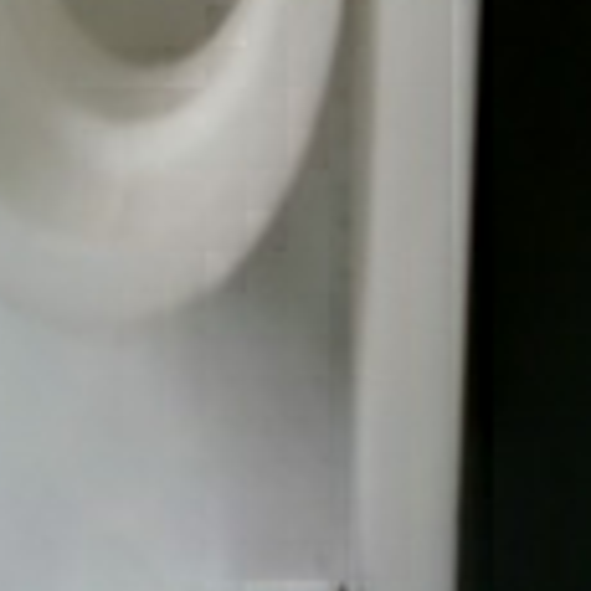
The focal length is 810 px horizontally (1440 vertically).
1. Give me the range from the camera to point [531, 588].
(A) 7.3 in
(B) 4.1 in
B
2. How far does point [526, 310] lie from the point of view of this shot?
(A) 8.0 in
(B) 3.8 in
B
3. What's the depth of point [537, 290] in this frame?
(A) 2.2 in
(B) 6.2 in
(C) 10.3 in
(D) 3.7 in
D
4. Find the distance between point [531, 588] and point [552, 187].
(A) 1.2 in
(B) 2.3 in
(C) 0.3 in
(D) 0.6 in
A
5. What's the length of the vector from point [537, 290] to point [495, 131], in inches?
0.5 in.
